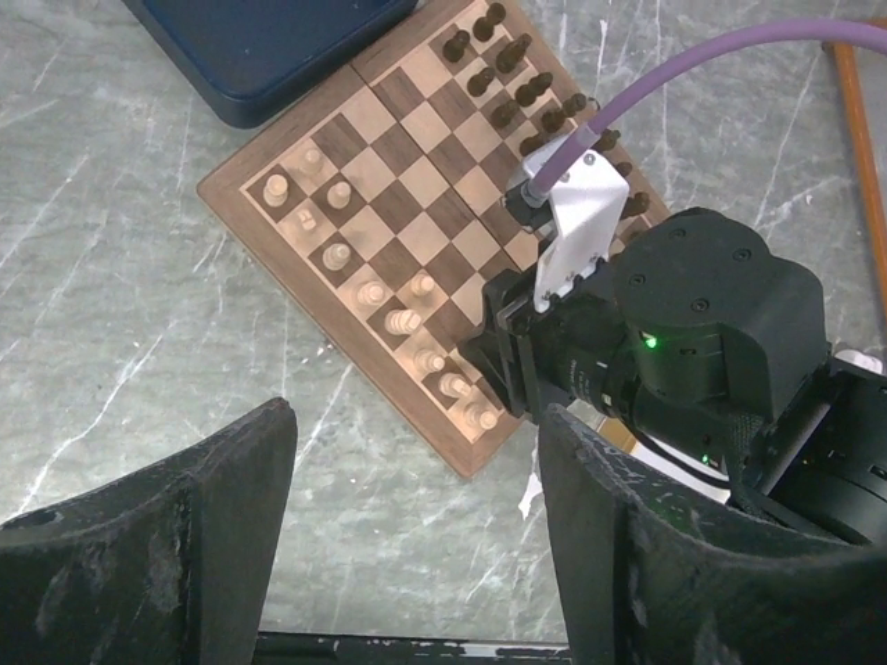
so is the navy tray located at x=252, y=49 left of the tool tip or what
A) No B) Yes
B
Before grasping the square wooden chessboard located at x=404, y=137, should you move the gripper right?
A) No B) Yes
A
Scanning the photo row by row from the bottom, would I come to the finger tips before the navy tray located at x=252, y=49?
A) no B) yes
B
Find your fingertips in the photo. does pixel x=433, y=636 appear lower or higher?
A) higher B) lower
B
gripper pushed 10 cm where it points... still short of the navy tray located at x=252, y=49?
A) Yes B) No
A
